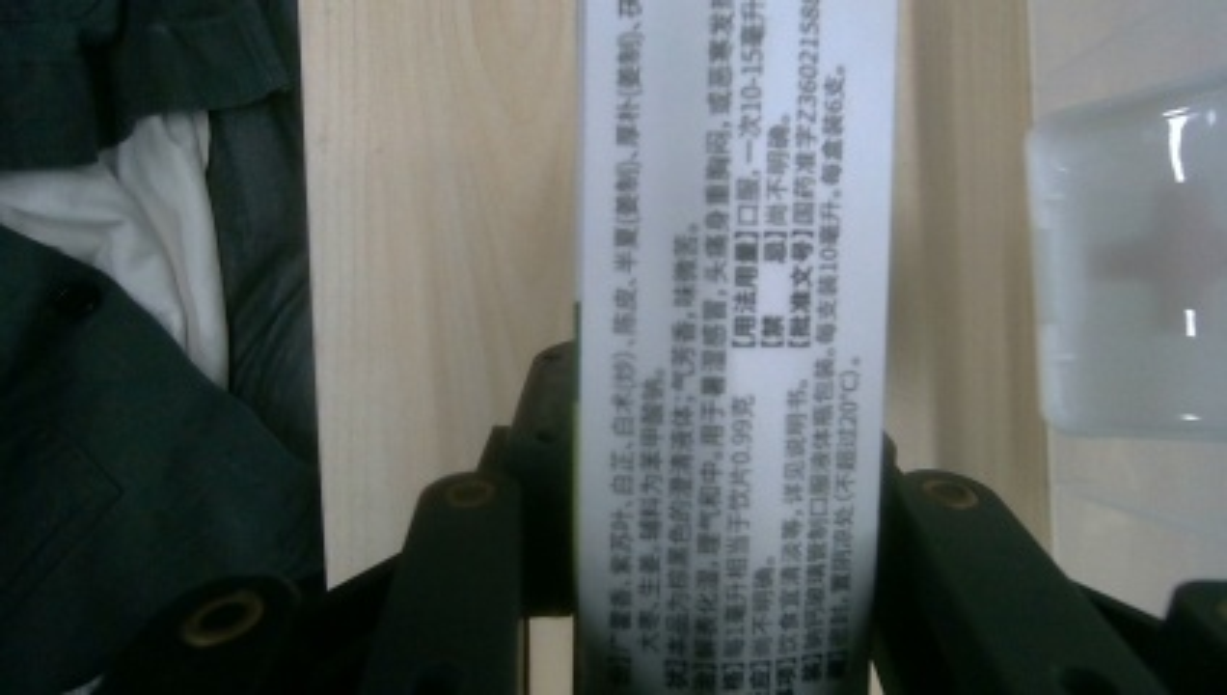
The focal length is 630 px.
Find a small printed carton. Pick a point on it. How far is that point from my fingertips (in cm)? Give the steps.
Where the fingertips would meet: at (662, 384), depth ≈ 11.2 cm
Small printed carton: at (730, 291), depth ≈ 6.1 cm
Forward = object depth − fingertip depth = 6.1 − 11.2 = -5.1 cm
Right of the fingertips ≈ 0.3 cm
Down from the fingertips ≈ -1.2 cm
Straight-line distance = √(forward² + right² + down²) = √((-5.1)² + 0.3² + (-1.2)²) = 5.2 cm
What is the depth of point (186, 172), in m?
0.26
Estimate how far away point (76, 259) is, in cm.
24.0
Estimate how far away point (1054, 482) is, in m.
0.19
